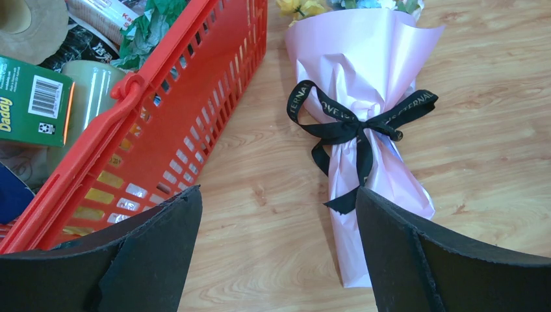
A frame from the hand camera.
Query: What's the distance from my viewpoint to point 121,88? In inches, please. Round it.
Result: Its depth is about 8 in.
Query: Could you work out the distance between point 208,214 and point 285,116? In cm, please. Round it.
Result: Roughly 20 cm in a straight line.
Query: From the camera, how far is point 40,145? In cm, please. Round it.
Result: 27 cm, roughly.
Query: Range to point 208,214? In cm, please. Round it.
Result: Around 40 cm.
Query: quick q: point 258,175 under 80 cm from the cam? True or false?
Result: True.
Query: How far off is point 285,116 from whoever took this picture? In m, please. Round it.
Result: Roughly 0.46 m.
